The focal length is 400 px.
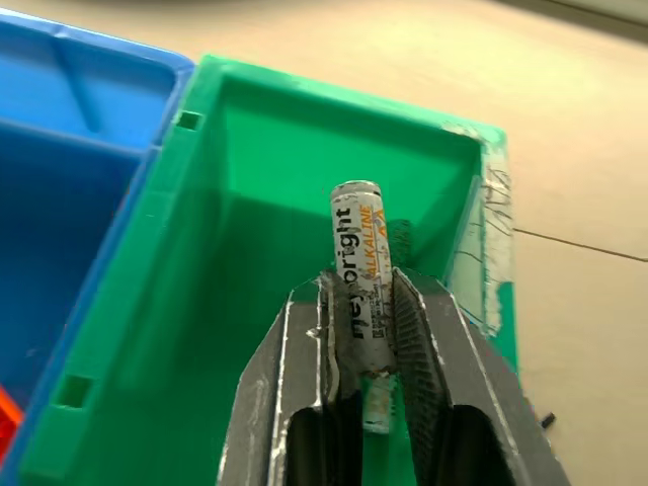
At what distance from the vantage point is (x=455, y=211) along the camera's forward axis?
0.154m

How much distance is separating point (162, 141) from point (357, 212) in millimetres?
74

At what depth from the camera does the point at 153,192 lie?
0.119 metres

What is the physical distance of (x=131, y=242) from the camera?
11.1 cm

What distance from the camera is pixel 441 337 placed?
0.215 feet

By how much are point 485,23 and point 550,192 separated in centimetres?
14.1

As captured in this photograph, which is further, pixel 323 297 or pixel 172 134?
pixel 172 134

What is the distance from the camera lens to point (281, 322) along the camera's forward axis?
0.070 m

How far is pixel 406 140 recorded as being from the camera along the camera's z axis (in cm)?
15.1

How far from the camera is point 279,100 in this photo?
143mm

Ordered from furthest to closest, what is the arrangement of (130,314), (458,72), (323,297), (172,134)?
(458,72) → (172,134) → (130,314) → (323,297)

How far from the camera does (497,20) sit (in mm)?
284

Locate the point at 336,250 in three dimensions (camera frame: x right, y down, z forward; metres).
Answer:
(0.004, 0.002, 0.097)

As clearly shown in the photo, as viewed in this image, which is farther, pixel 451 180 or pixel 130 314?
pixel 451 180

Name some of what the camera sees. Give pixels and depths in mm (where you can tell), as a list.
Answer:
- green bin (254,182)
- battery (361,278): 93 mm

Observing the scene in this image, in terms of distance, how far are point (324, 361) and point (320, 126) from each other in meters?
0.107

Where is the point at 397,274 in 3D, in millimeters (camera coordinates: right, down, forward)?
(18, 7, 92)
